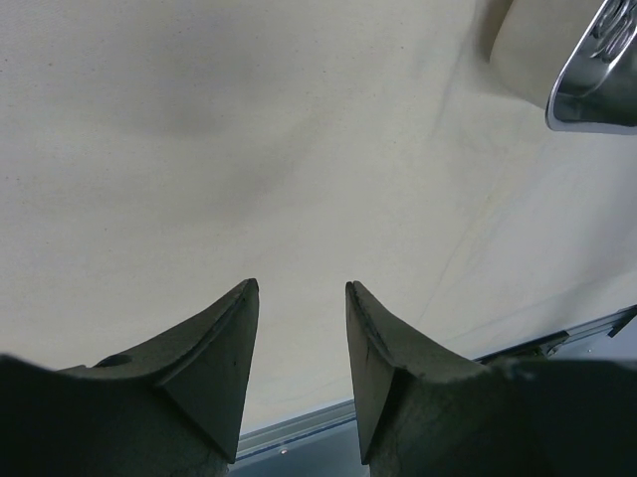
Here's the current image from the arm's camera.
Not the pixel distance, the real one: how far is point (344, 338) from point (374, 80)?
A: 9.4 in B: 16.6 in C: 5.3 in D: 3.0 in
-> A
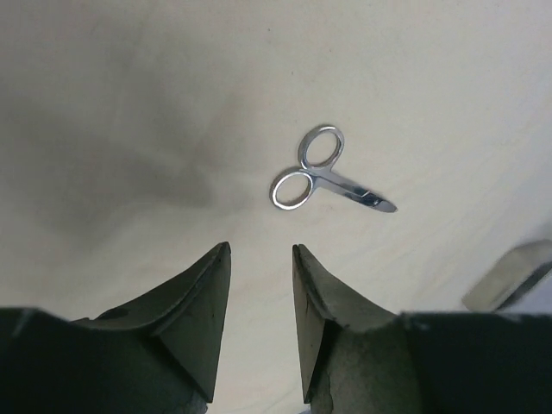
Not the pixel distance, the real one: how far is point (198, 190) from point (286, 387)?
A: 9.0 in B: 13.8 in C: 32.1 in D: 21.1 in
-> B
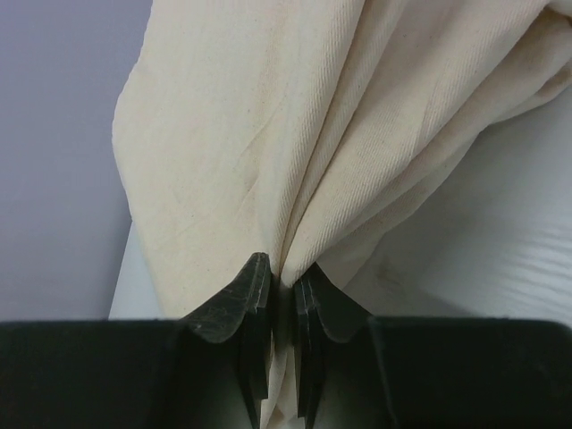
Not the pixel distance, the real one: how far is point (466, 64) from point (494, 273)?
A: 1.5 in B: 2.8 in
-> B
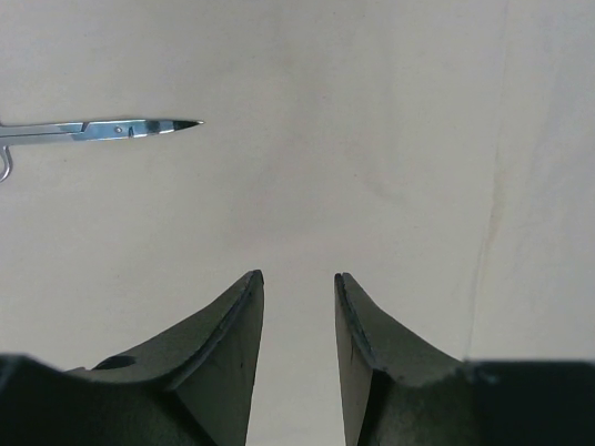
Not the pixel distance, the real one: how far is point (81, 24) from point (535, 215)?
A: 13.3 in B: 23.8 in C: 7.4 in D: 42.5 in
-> A
